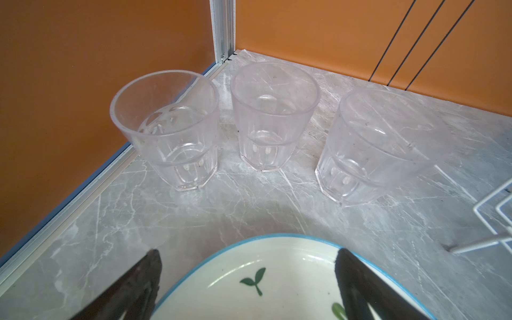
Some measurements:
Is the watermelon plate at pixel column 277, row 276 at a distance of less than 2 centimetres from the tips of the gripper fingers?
no

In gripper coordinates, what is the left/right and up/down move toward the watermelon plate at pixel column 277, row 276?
right by 2.0 centimetres, down by 3.8 centimetres

